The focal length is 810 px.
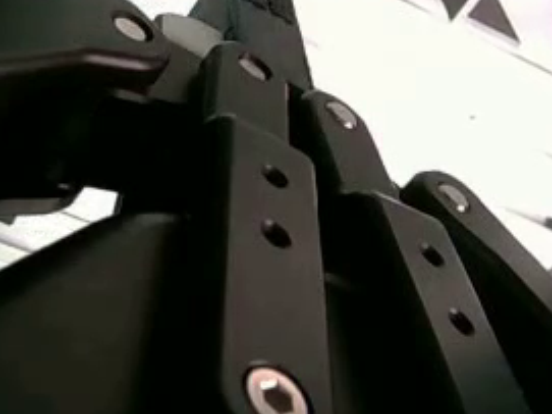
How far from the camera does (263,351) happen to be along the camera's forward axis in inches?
2.93

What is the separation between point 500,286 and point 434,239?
0.051 feet

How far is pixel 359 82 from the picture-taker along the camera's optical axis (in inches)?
16.00

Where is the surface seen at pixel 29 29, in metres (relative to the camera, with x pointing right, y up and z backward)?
(-0.032, 0.023, -0.102)

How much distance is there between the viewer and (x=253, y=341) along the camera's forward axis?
75 millimetres

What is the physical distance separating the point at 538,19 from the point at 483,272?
0.289 metres

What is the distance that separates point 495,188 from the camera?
0.460 metres

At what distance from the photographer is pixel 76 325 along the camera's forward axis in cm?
7.5

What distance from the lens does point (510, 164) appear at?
448 millimetres

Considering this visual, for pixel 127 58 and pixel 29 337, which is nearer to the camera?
pixel 29 337

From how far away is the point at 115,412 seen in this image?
0.070 m

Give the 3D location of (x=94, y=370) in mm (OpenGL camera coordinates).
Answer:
(-16, -15, -72)

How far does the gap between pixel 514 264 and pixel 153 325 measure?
0.063 m

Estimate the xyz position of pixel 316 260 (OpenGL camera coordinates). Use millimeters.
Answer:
(4, -6, -92)

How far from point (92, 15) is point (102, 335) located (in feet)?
0.183

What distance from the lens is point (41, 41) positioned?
10.2cm

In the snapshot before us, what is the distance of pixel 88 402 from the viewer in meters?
0.069

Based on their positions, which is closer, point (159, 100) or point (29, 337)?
point (29, 337)

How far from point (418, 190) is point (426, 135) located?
0.305 m
